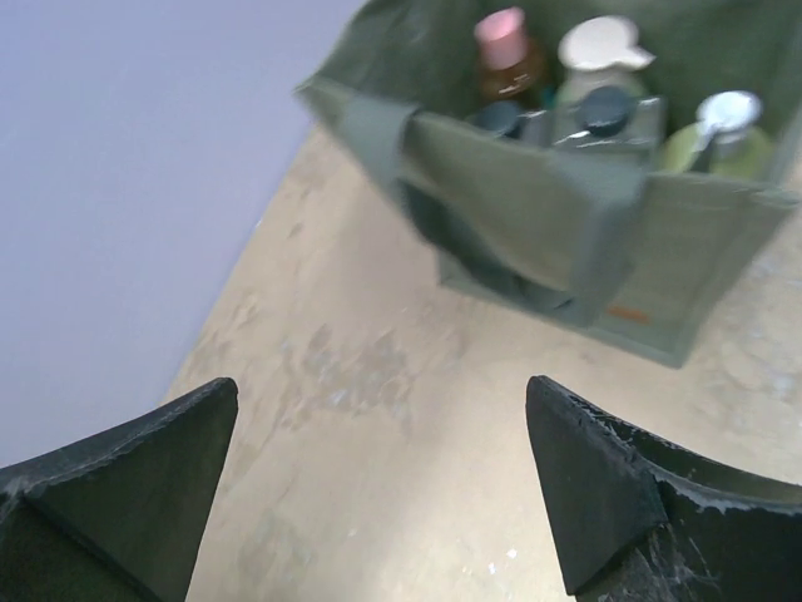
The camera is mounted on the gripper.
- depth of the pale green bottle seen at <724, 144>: 0.32 m
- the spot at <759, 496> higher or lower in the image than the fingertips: lower
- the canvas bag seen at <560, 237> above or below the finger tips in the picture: above
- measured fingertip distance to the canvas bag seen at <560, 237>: 0.15 m
